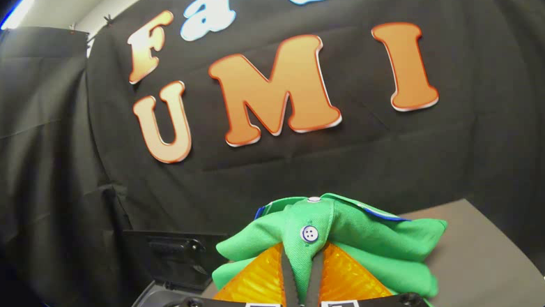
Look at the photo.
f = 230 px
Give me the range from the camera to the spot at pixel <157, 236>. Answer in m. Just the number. 0.539
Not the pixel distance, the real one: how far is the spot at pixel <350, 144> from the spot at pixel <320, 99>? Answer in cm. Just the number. 19.2
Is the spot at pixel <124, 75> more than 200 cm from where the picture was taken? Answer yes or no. No.
